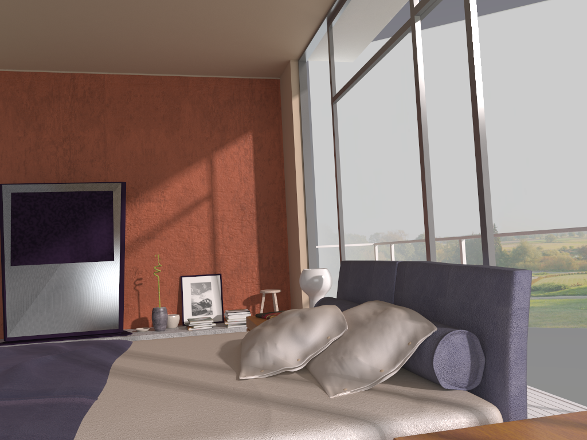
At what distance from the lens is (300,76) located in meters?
5.63

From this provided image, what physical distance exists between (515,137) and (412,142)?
411cm

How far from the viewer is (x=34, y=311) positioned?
4.97 m

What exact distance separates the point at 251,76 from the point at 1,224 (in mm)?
3166

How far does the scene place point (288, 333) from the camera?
2030 mm

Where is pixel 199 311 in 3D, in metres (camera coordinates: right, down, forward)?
(-1.06, 1.03, 5.71)

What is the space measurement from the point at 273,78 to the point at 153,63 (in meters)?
1.43

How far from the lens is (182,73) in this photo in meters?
5.90

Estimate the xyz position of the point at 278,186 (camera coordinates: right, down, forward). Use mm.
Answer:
(-182, -403, 6105)

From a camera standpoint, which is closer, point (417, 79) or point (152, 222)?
point (417, 79)

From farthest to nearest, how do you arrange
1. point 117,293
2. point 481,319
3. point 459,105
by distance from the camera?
1. point 459,105
2. point 117,293
3. point 481,319

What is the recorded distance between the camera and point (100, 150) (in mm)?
5674

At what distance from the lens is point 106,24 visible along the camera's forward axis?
4595 mm

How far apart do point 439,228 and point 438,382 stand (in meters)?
20.6

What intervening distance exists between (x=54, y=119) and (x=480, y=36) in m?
19.6

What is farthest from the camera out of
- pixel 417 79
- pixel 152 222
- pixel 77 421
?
pixel 152 222

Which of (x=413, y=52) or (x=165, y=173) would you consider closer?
(x=413, y=52)

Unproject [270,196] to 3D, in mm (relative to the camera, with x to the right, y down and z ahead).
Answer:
(-277, -284, 6073)

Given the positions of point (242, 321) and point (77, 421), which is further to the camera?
point (242, 321)

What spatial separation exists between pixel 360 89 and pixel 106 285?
1986cm

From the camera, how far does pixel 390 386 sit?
1.65 meters

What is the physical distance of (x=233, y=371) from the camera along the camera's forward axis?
1994mm

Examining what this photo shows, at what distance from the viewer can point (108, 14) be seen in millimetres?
4395
